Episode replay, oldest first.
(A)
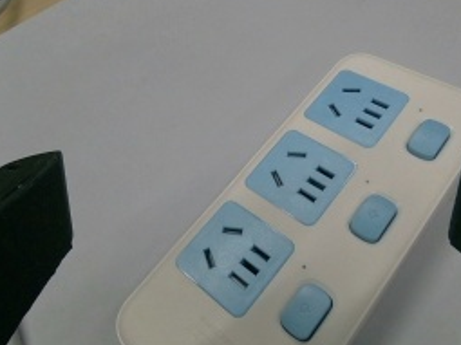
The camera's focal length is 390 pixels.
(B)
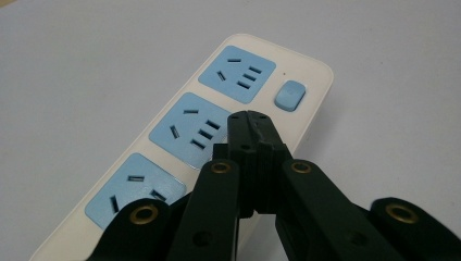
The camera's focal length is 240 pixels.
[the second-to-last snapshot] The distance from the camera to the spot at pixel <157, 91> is 9.5 in.
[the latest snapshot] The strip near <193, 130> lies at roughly 4.6 in from the camera.
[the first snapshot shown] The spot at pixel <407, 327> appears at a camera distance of 5.9 in.
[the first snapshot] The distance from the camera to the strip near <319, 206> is 5.9 in.
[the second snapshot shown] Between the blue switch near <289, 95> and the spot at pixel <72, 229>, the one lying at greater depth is the blue switch near <289, 95>.
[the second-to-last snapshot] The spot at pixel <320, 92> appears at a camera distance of 7.0 in.
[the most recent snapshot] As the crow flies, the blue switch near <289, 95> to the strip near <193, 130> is 2.1 in.
